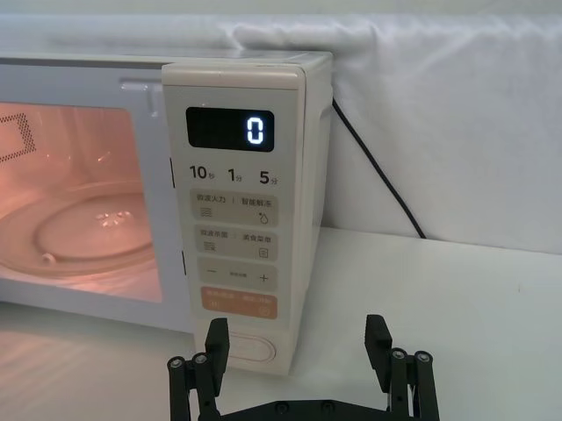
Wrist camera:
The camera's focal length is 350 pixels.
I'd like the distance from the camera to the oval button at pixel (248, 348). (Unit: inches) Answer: 11.0
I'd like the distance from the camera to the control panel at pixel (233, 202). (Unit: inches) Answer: 8.7
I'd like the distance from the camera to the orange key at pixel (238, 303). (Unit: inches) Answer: 10.2
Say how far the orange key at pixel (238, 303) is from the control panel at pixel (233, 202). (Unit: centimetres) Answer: 8.4
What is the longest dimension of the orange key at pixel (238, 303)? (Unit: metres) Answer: 0.058
